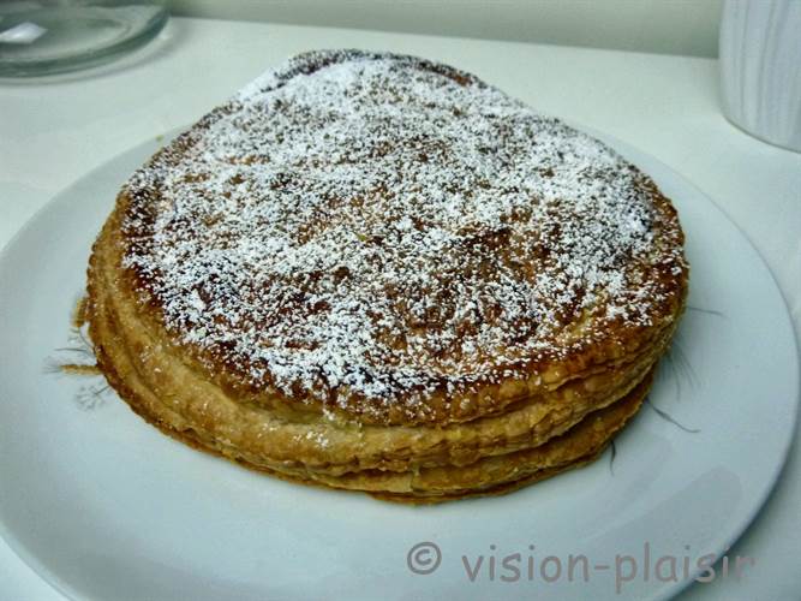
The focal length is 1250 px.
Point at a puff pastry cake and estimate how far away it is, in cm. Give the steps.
Position in the image: (388, 281)
Edges: (90, 267), (681, 296)
Span in pixels = sqrt((681 - 90)^2 + (296 - 267)^2) = 592 px
True span ≈ 20.0 cm
Depth = focal length * true span / span in pixels = 1250 * 20.0 / 592 = 42.2 cm
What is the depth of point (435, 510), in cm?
40.5
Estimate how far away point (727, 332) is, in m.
0.458
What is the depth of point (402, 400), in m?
0.388
